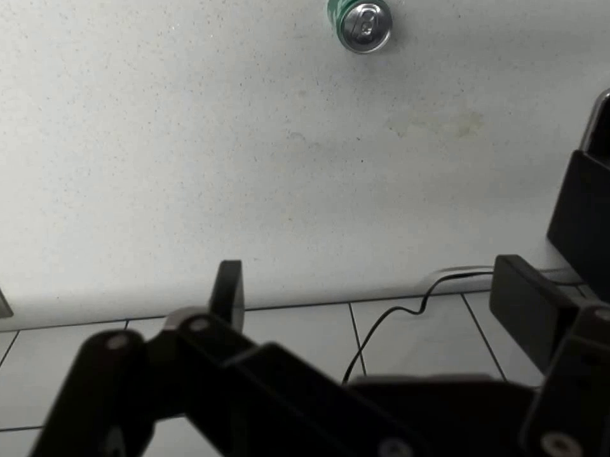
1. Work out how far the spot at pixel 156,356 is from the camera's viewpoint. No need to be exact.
Depth: 11 centimetres.
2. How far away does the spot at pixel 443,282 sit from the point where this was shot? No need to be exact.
Somewhere near 84 centimetres.
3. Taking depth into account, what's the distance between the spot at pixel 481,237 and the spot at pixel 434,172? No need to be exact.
My estimate is 16 centimetres.
